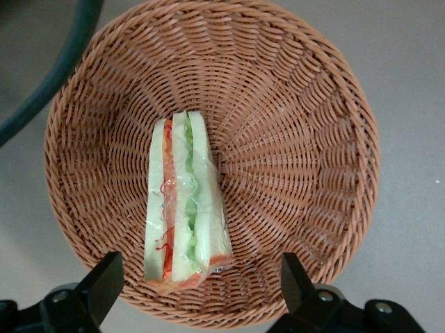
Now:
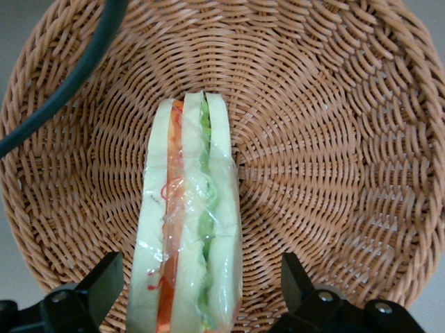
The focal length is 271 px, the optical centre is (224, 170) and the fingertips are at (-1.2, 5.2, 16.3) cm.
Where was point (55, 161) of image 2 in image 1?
[85, 175]
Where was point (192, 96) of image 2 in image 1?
[178, 115]
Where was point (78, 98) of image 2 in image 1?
[95, 126]
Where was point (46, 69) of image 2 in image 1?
[71, 110]
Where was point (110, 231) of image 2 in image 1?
[131, 224]
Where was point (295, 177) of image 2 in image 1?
[264, 167]
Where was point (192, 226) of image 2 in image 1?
[181, 208]
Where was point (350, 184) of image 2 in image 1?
[309, 167]
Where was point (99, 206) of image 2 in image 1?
[121, 206]
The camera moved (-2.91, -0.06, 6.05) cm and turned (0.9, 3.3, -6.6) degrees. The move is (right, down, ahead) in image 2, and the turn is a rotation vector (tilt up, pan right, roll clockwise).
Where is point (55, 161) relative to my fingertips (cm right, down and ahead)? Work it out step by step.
Same point in image 1: (85, 175)
Lens distortion: small, but the point shifts too little to triangulate reliably
Estimated depth ≈ 20.3 cm
Right of the camera = (x - centre x) × depth / focal length = (55 - 224) × 20.3 / 271 = -12.7 cm
Down from the camera = (y - centre y) × depth / focal length = (161 - 170) × 20.3 / 271 = -0.7 cm
From the fingertips = (right, down, depth) - fingertips = (-12.7, -0.7, 20.3) - (-1.2, 5.2, 16.3) = (-11.5, -5.9, 4.0) cm
If I closed now, would that point be between the fingertips? no
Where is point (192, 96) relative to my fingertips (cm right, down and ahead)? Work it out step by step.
Same point in image 1: (178, 115)
Lens distortion: small
With the camera's turn undone = (178, 115) rotated by (-0.9, -3.3, 6.6) degrees = (168, 113)
Parallax in x = 168 - 192 = -24 px
Pixels from centre = 168 - 224 = -56 px
Depth = (focal length × move right - pixels from centre × move ahead) / parallax = (271 × (-2.91) - (-56) × 6.05) / (-24) = (-788.61 - (-338.8)) / (-24) = -449.81 / (-24) = 18.7 cm
Right of the camera = (x - centre x) × depth / focal length = (192 - 224) × 18.7 / 271 = -2.2 cm
Down from the camera = (y - centre y) × depth / focal length = (96 - 170) × 18.7 / 271 = -5.1 cm
From the fingertips = (right, down, depth) - fingertips = (-2.2, -5.1, 18.7) - (-1.2, 5.2, 16.3) = (-1.0, -10.3, 2.4) cm
If I closed now, would that point be between the fingertips? no
